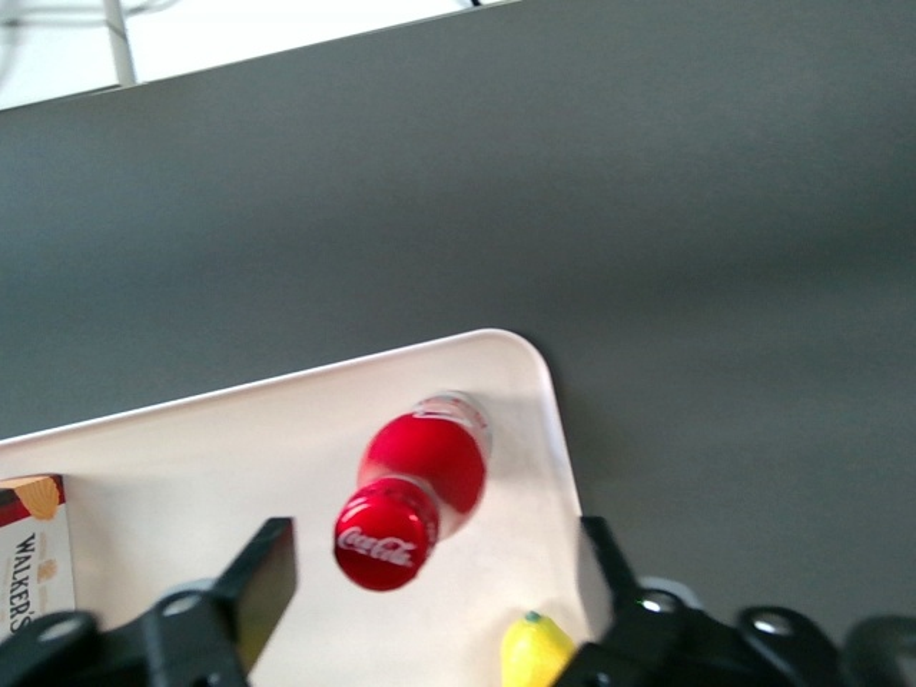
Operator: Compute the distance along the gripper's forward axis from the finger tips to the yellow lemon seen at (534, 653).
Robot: Around 4.6 inches
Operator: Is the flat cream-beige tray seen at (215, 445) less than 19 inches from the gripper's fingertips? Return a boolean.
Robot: True
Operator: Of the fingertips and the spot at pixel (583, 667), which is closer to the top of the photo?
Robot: The fingertips
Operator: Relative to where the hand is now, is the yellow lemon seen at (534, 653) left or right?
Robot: Right
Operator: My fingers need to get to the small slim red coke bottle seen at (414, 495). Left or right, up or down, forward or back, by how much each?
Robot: Left by 0.2 inches / up by 0.4 inches / forward by 0.1 inches
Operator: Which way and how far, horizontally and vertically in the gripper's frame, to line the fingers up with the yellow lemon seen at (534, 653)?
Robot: Right by 1.8 inches / down by 4.9 inches
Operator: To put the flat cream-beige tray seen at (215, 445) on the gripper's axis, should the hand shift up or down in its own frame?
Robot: Down
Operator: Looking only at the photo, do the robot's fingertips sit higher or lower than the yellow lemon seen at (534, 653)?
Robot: Higher
